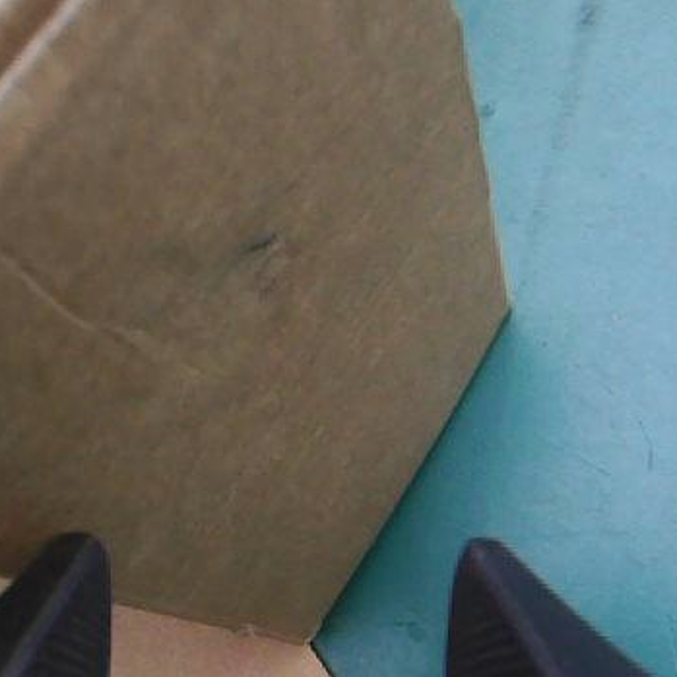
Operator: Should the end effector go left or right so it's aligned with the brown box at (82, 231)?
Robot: left
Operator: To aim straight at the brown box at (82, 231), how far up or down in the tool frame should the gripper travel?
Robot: up by 0.051 m
